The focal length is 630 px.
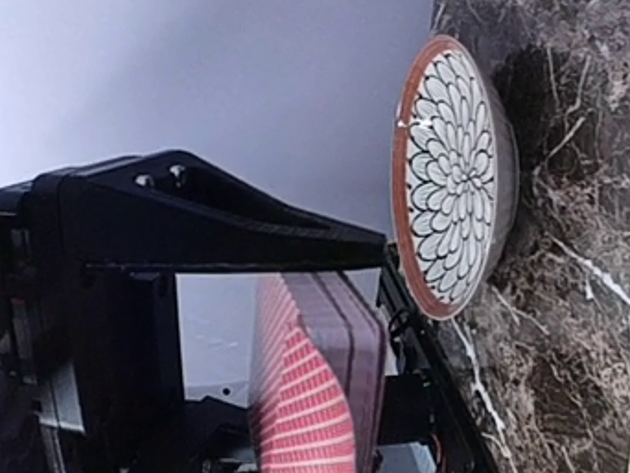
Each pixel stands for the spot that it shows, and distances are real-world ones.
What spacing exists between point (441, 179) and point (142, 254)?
38.5 centimetres

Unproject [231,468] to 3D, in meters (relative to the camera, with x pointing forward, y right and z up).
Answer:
(0.180, -0.026, -0.070)

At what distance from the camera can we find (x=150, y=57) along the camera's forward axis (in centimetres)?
56.9

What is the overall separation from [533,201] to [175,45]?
0.363 meters

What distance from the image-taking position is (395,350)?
0.617 metres

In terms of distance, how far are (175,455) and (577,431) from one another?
0.240 meters

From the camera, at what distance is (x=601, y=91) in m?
0.300

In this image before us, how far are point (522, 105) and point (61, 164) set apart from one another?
0.444m

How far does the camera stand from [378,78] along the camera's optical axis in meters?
0.609

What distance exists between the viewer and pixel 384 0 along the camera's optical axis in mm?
573

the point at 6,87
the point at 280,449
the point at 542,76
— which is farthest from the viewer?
the point at 6,87

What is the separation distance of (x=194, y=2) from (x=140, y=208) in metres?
0.463

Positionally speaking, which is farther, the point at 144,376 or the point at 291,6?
the point at 291,6

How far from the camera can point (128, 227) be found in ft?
0.474

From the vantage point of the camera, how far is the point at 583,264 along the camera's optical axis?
324 mm

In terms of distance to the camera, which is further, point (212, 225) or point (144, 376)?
point (144, 376)

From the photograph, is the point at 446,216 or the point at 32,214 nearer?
the point at 32,214

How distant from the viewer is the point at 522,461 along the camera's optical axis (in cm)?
38.7

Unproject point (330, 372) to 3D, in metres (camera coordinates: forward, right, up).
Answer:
(0.114, 0.003, -0.025)

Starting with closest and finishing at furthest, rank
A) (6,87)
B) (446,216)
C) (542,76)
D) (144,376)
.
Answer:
(144,376)
(542,76)
(446,216)
(6,87)

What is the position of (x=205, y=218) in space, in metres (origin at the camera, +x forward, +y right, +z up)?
(0.146, -0.026, 0.004)

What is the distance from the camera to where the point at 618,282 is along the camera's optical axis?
29.1cm

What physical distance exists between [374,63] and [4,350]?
0.508 metres
